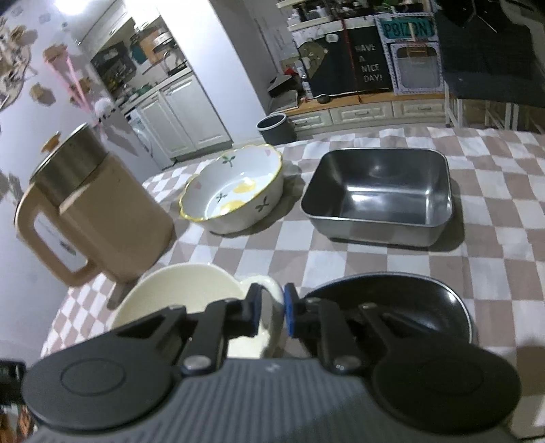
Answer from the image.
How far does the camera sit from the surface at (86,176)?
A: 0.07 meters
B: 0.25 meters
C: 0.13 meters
B
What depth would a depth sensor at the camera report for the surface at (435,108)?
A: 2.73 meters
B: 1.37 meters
B
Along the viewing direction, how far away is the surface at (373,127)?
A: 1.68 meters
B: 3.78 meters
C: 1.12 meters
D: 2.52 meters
A
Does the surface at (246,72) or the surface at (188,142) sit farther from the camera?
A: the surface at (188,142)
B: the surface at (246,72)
A
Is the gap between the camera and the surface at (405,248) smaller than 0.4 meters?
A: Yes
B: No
A
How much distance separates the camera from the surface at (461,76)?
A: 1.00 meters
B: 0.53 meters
A
